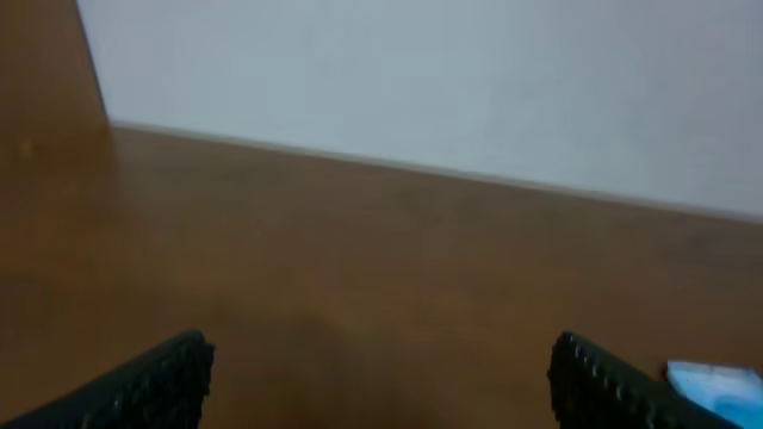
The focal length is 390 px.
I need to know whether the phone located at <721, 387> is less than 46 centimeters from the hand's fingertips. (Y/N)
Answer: Y
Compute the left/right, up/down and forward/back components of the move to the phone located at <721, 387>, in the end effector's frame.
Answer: right by 26.1 centimeters, down by 17.8 centimeters and forward by 13.8 centimeters
